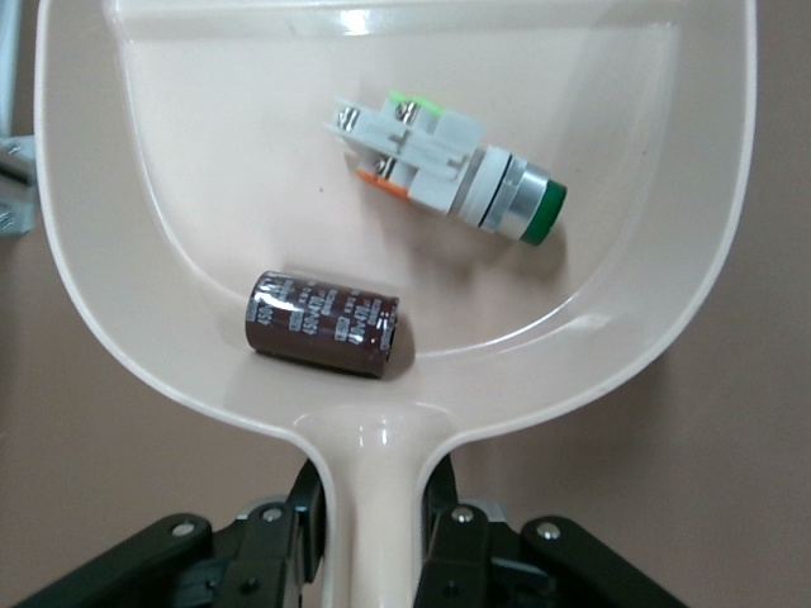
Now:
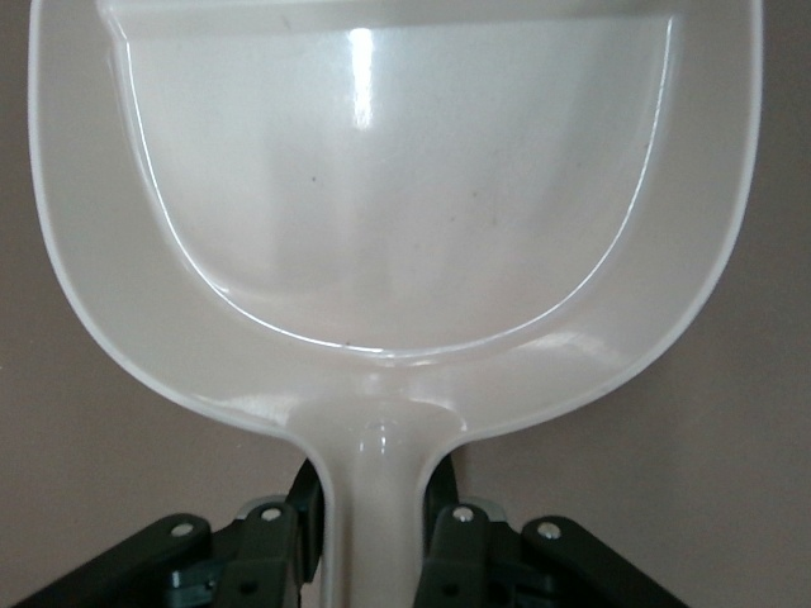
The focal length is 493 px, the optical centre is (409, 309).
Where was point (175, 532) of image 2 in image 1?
on the gripper
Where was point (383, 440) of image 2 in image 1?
moved
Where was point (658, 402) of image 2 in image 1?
[767, 295]
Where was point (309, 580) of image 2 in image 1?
on the gripper
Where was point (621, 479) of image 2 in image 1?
[749, 349]
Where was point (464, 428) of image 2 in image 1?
moved
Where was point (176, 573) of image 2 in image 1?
on the gripper
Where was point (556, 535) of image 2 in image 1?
on the gripper
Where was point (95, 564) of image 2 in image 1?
on the gripper
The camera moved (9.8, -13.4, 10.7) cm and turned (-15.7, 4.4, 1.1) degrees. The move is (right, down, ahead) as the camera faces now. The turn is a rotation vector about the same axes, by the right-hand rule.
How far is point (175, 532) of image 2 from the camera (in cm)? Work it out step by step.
Same point in image 1: it moves with the camera, so can't triangulate
Estimated depth ≈ 10.8 cm
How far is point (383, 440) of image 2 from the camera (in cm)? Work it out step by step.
Same point in image 1: it moved, so can't triangulate
Estimated depth ≈ 14.3 cm
